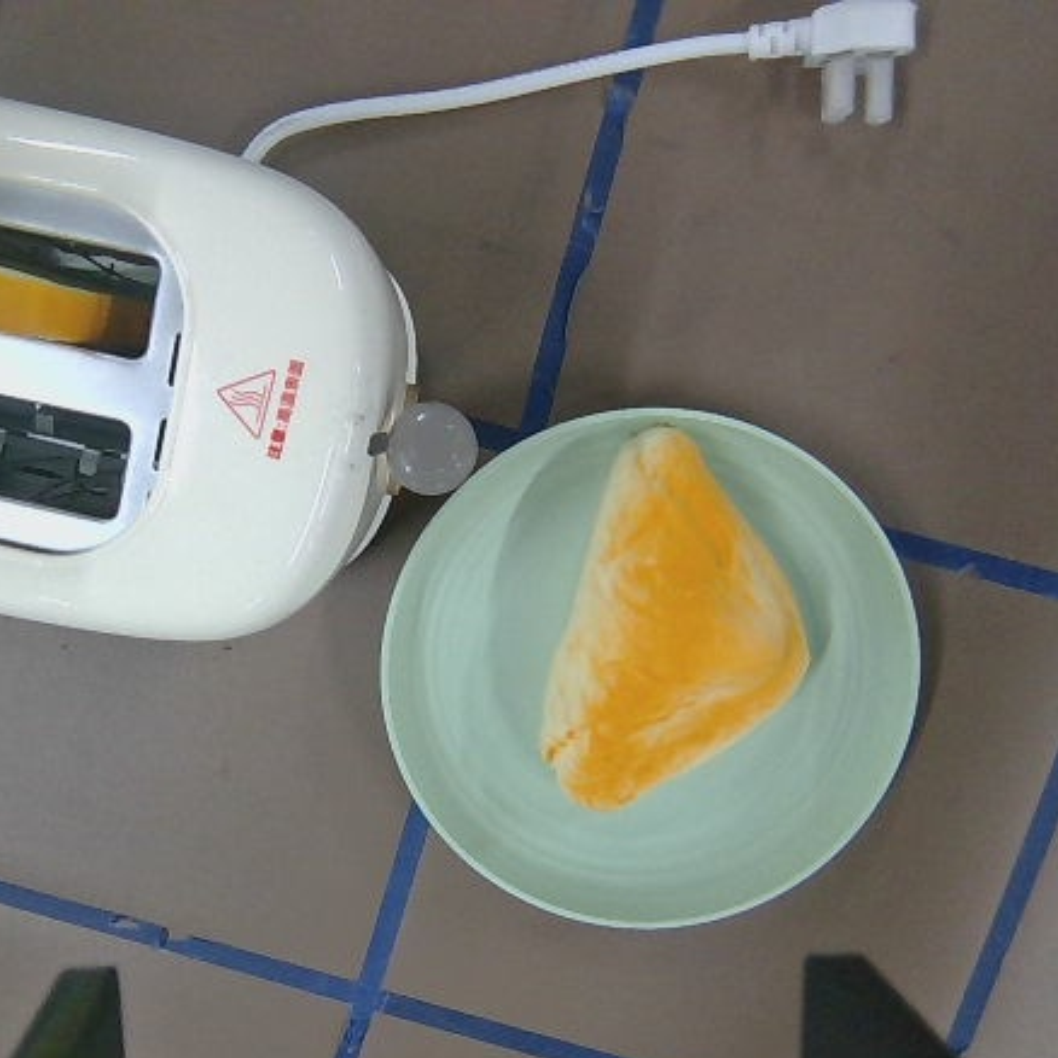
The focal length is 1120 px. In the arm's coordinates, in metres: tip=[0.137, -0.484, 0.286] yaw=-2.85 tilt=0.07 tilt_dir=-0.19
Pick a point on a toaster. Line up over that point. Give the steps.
Toaster: pixel (170, 477)
Spot straight below the gripper: (451, 671)
Offset right in the image ~ -0.069 m
Offset up in the image ~ 0.075 m
Image right, in the arm's axes = (cos(yaw), sin(yaw)) = (cos(-2.85), sin(-2.85)) = (-0.958, -0.287)
Image up, in the arm's axes = (-sin(yaw), cos(yaw)) = (0.287, -0.958)
Move = offset right * image right + offset up * image up = -0.069 * (-0.958, -0.287) + 0.075 * (0.287, -0.958) = (0.088, -0.052) m
New position = tip + move = (0.137, -0.484) + (0.088, -0.052) = (0.225, -0.536) m
Distance to move = sqrt(0.088**2 + (-0.052)**2) = 0.102 m
Lined up already (within 0.02 m)? 0.102 >= 0.02, so no
